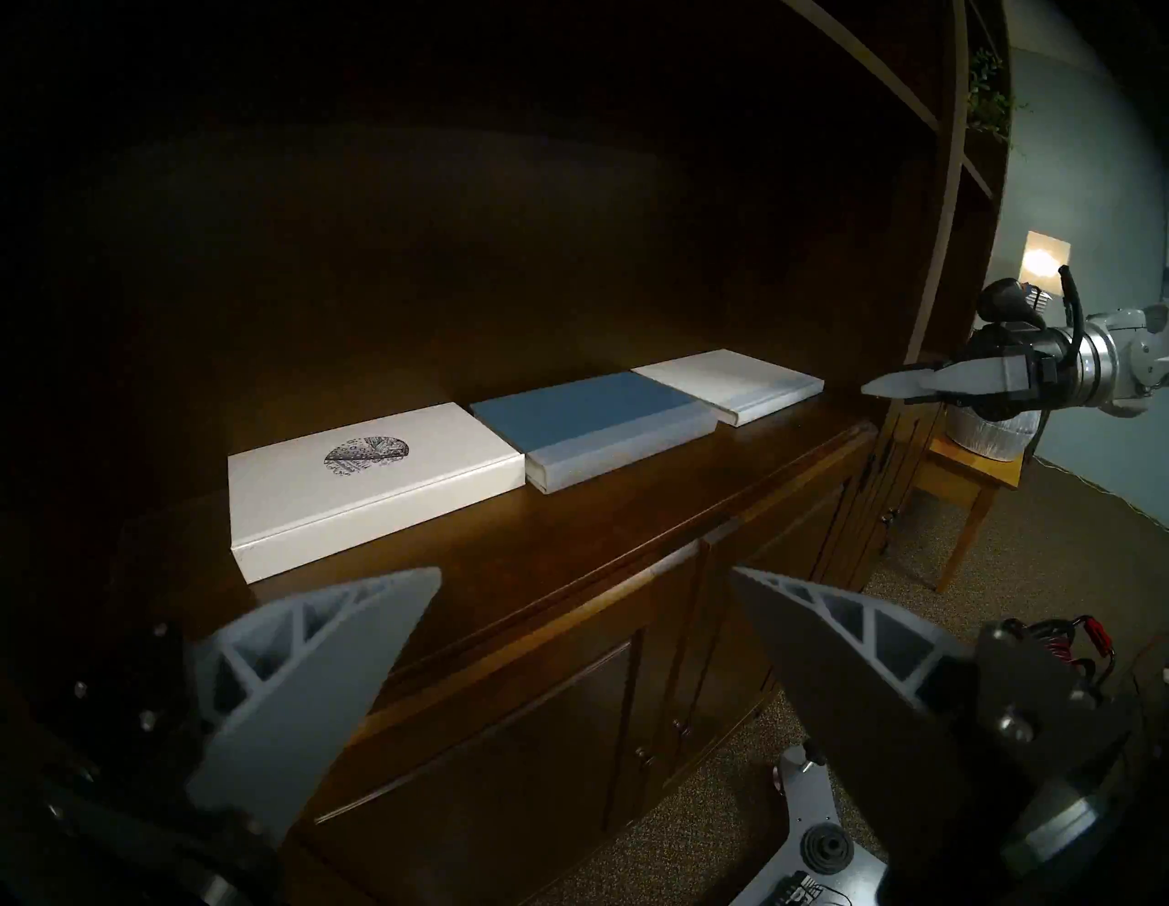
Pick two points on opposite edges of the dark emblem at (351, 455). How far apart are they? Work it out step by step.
True span ≈ 7.1 cm
Edge pixels: (324, 464), (403, 441)
Span in the image = √((403 − 324)² + (464 − 441)²) = 82 px
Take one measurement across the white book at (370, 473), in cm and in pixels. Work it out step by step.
True span ≈ 23.1 cm
Edge pixels: (231, 522), (491, 431)
Span in the image = √((491 − 231)² + (522 − 431)²) = 275 px
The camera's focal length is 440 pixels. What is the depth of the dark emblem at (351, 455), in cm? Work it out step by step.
Depth = focal length × true span / span in the image = 440 × 7.1 / 82 = 38.1 cm
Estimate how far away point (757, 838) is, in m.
0.74
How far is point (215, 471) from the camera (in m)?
0.37
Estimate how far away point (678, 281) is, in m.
0.65
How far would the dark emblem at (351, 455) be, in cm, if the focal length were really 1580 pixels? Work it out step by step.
Depth = focal length × true span / span in the image = 1580 × 7.1 / 82 = 136.8 cm
